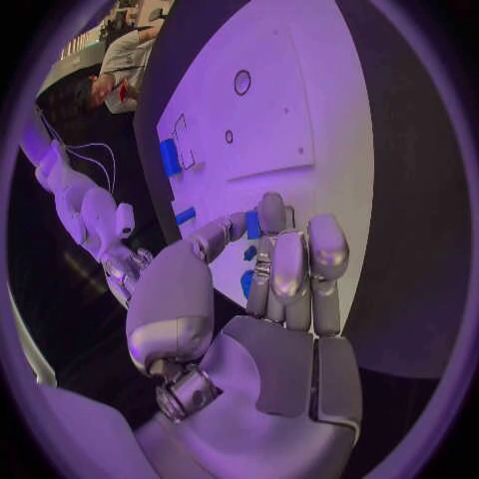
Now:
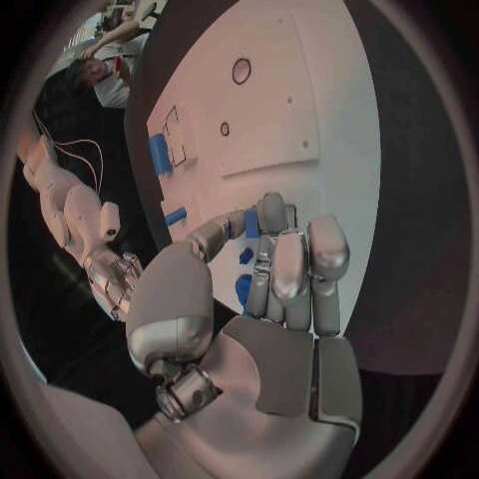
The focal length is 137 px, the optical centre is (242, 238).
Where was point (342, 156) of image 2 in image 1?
[336, 160]
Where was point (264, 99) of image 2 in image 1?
[264, 108]
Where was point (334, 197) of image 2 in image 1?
[330, 199]
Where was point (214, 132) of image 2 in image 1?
[219, 139]
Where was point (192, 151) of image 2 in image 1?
[199, 156]
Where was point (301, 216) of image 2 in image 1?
[299, 217]
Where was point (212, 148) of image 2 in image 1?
[218, 153]
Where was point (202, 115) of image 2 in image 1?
[208, 122]
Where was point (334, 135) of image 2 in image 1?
[328, 140]
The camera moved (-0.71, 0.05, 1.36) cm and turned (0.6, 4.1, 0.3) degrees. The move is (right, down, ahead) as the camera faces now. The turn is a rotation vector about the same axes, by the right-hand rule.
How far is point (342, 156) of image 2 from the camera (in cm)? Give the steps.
In image 1: (336, 160)
Lens distortion: too large to triangulate
Estimated depth ≈ 8.2 cm
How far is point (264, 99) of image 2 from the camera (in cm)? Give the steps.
In image 1: (264, 108)
Lens distortion: too large to triangulate
Estimated depth ≈ 9.6 cm
